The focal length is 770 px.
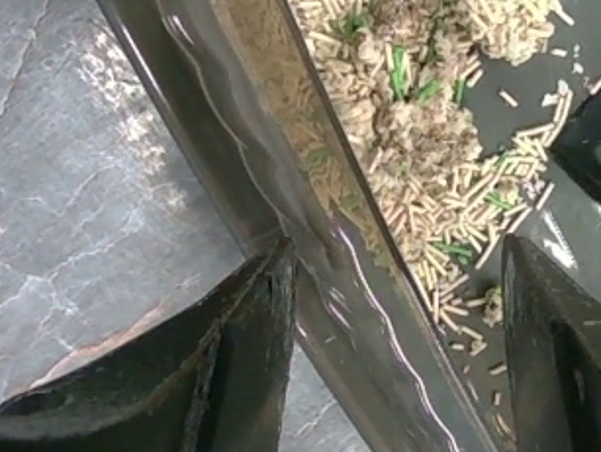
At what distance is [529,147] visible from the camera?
24.0 centimetres

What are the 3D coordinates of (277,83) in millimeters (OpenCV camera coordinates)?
(-4, -25, 135)

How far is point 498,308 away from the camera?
0.256m

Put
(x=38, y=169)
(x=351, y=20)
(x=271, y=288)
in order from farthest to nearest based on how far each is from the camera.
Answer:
(x=38, y=169) → (x=351, y=20) → (x=271, y=288)

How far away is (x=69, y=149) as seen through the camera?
0.235 metres

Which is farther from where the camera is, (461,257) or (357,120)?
(461,257)

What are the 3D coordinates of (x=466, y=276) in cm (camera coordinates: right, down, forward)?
(5.6, 1.7, 25.6)

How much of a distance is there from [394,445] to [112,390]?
0.384 ft

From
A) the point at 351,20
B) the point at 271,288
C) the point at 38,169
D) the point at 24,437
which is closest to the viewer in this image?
the point at 24,437

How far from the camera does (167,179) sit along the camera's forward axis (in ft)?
0.788

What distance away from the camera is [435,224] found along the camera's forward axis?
0.811 feet

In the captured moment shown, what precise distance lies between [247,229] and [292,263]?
0.048ft

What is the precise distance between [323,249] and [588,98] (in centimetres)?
12.6

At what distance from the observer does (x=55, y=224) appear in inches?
9.56

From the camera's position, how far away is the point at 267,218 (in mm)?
161

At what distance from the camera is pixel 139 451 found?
0.067 metres

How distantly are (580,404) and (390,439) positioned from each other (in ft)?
0.353

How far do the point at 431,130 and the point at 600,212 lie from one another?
7.1cm

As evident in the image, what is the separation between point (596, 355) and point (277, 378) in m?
0.061

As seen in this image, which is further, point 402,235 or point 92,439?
point 402,235

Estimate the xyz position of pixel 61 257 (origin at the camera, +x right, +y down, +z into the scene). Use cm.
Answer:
(-7.2, 0.9, 24.7)

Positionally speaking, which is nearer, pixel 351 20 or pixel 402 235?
pixel 351 20

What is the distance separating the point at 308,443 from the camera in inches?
10.94
